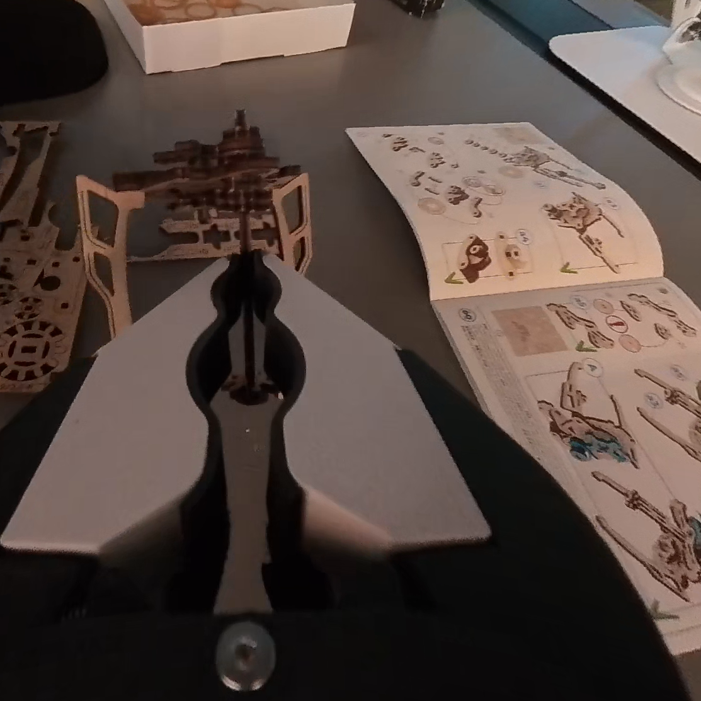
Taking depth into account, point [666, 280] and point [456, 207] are 0.121 meters apart.
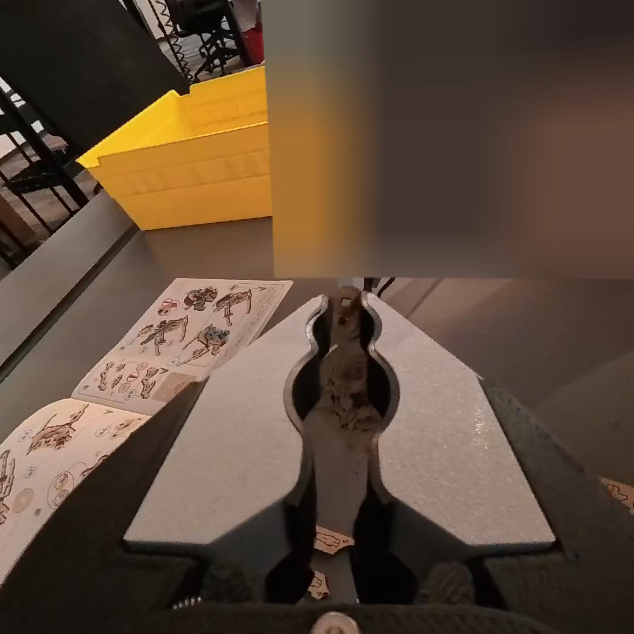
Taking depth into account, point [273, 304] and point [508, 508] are 0.323 meters apart.
